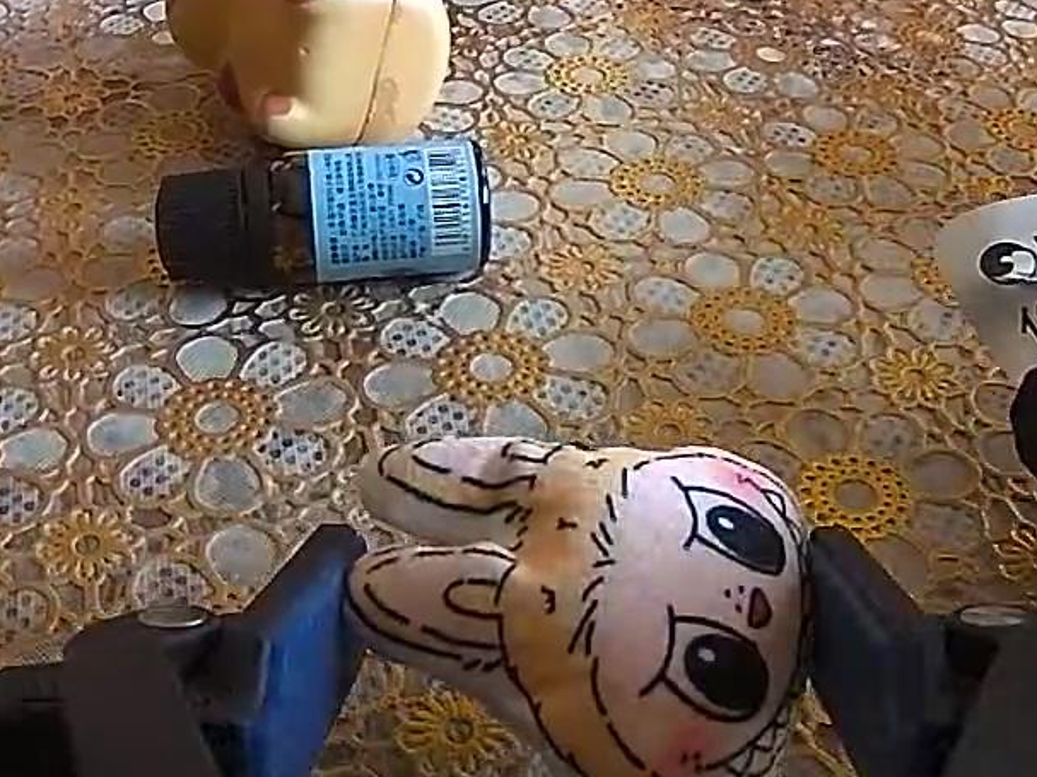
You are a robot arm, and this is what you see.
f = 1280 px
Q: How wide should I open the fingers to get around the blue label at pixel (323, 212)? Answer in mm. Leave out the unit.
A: 30
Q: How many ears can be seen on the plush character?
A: The plush character has two ears.
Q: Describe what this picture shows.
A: A gripper's jaws are on either side of a plush character's head on a flower-patterned covering, with a small dark bottle, a pale yellow object and part of a white printed item nearby.
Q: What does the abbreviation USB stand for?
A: Universal Serial Bus
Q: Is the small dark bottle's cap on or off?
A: The bottle's cap is on.
